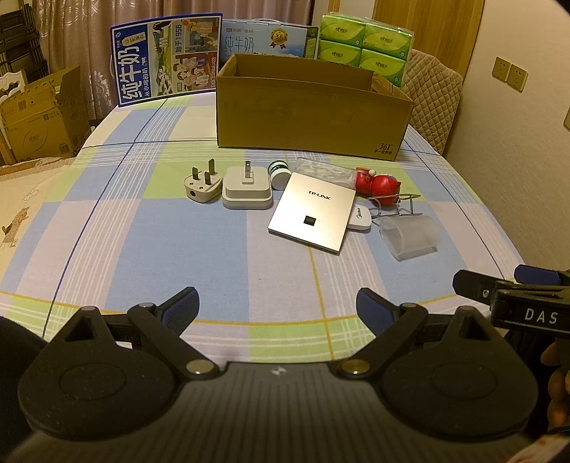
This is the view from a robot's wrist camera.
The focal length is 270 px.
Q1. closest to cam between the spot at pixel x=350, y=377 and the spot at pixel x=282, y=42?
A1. The spot at pixel x=350, y=377

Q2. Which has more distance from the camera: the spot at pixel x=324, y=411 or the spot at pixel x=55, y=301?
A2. The spot at pixel x=55, y=301

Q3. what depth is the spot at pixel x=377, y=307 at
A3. 11.3 centimeters

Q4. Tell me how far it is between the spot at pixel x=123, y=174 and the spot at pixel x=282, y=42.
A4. 50.1 centimeters

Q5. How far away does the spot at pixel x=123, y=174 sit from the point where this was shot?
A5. 36.7 centimeters

